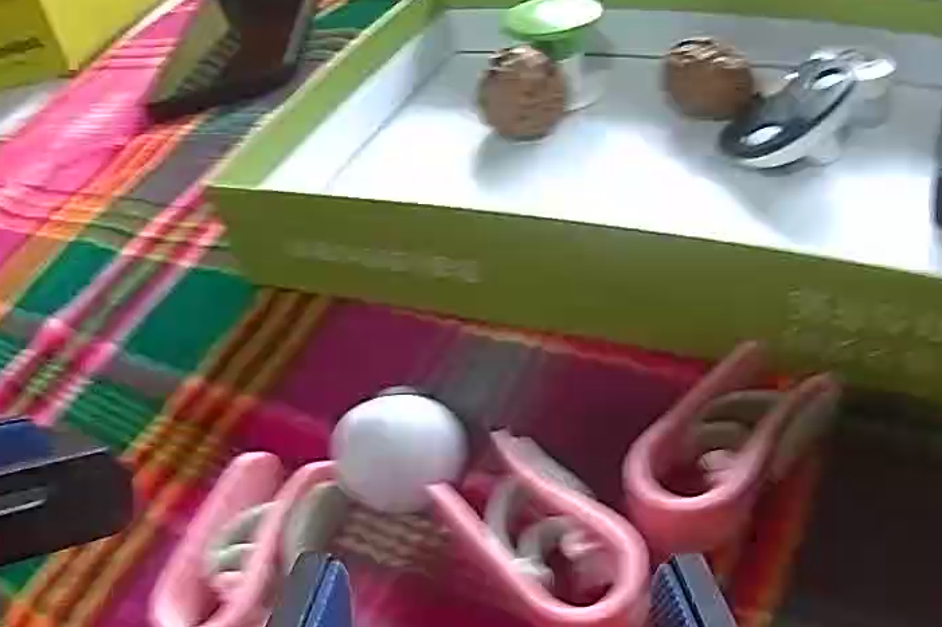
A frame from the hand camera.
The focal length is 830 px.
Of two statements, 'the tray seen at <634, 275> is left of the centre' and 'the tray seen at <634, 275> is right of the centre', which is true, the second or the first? The second
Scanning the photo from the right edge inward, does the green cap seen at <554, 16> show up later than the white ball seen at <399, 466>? No
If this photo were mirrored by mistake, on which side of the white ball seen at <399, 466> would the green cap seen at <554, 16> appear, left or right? Left
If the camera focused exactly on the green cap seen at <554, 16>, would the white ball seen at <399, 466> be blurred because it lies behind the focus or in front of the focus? In front of the focus
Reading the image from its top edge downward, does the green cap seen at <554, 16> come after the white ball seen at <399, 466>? No
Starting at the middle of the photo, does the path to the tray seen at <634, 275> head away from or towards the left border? Away from
